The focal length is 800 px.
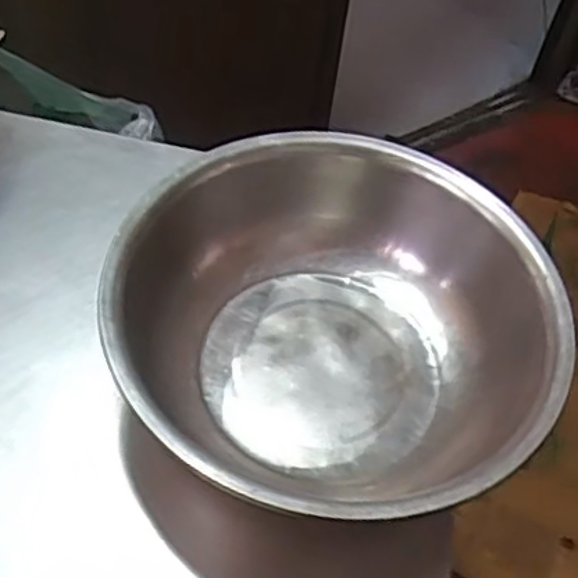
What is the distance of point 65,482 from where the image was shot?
68.5cm

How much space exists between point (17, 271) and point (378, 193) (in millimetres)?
366

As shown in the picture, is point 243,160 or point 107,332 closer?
point 107,332

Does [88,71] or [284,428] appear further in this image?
[88,71]

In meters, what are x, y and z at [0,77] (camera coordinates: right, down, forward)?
(-0.414, -0.304, 1.132)

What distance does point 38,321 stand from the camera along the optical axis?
2.469 feet

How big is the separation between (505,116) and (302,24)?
1116 mm

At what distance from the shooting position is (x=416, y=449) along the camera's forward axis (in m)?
0.722

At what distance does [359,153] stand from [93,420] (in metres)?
0.356

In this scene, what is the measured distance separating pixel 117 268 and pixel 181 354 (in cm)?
10.3

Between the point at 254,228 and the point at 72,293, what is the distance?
188 millimetres

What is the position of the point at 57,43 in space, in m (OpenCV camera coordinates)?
(-0.447, -0.474, 1.527)

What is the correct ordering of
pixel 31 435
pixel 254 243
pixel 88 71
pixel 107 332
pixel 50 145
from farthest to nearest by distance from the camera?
pixel 88 71 > pixel 50 145 > pixel 254 243 > pixel 31 435 > pixel 107 332

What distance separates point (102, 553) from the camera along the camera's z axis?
649 mm

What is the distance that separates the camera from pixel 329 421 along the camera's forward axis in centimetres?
73.2

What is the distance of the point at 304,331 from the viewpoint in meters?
0.791

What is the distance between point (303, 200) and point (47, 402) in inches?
12.05

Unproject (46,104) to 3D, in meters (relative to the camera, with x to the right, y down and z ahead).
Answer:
(-0.368, -0.279, 1.199)

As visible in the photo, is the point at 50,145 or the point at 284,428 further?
the point at 50,145

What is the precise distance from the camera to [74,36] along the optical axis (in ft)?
4.962

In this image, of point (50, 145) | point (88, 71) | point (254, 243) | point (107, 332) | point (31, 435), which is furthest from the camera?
point (88, 71)

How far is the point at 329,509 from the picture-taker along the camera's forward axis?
548 millimetres

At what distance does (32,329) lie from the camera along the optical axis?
74.9 centimetres
